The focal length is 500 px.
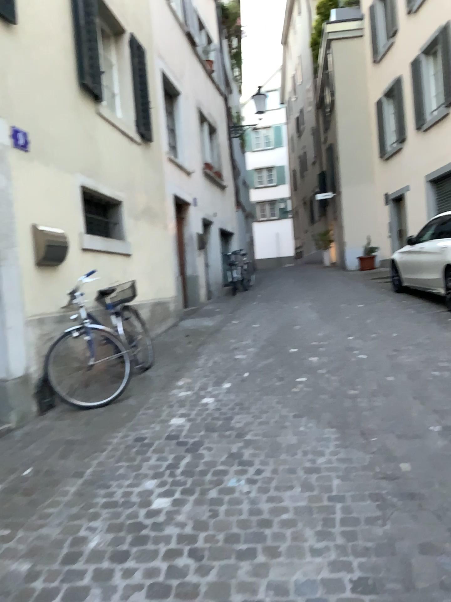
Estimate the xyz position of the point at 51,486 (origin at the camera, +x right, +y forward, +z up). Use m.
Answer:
(-0.95, 2.76, -1.05)

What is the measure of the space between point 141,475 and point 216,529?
718 millimetres

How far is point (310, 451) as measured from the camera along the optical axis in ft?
9.63

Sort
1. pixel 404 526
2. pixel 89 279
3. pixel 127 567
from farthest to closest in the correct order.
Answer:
1. pixel 89 279
2. pixel 404 526
3. pixel 127 567

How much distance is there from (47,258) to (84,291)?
0.48 metres

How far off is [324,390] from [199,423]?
1.11 meters

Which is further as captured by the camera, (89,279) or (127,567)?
(89,279)

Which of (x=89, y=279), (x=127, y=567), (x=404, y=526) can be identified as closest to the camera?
(x=127, y=567)

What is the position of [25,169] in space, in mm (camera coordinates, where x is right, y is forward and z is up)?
(-1559, 3953, 981)

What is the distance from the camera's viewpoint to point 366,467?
2689 mm

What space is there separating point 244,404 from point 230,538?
167cm

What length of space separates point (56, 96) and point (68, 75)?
328 mm

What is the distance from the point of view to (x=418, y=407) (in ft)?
11.6

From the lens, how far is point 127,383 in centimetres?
445

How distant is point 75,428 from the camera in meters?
3.56

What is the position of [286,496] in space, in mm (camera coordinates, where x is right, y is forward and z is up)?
(304, 2467, -987)

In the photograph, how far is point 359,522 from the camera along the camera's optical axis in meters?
2.21

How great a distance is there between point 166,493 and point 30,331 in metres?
1.95

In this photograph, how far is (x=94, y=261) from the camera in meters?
4.96

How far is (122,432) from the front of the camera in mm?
3428

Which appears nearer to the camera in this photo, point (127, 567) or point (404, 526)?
point (127, 567)

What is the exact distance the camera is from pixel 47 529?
7.73 feet
